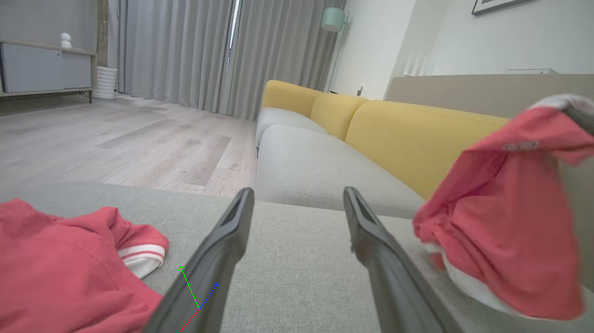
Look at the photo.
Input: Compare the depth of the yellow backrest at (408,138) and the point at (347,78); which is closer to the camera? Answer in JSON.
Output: {"estimate": "yellow backrest at (408,138)"}
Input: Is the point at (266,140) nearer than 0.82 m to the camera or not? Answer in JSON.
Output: {"estimate": false}
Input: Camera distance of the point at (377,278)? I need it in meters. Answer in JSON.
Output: {"estimate_m": 0.07}
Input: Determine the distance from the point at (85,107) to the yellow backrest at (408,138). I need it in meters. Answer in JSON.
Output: {"estimate_m": 2.79}
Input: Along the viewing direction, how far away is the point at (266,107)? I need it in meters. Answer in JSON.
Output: {"estimate_m": 2.67}
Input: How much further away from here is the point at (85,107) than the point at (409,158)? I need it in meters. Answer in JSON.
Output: {"estimate_m": 1.09}
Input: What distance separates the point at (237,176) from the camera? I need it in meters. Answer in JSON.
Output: {"estimate_m": 1.43}
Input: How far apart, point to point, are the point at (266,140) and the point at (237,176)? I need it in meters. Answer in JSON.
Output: {"estimate_m": 0.34}
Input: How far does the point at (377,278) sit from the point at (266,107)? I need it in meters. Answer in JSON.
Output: {"estimate_m": 2.76}
